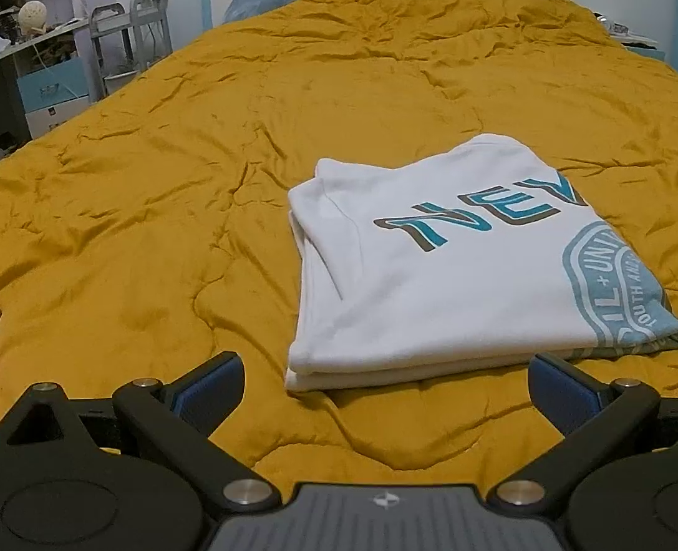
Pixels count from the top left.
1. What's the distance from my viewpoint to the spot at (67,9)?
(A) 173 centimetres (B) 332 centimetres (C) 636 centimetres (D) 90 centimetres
(A)
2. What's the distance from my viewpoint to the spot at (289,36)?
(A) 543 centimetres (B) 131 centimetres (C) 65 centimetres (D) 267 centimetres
(B)
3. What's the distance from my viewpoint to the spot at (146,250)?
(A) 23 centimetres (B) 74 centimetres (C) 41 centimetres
(C)
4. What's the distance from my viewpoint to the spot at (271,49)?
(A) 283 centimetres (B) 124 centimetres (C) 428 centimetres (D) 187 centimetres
(B)
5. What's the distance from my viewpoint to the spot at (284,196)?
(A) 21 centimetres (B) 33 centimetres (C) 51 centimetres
(C)
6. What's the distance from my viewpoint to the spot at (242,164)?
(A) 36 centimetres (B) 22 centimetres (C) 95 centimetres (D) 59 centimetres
(D)
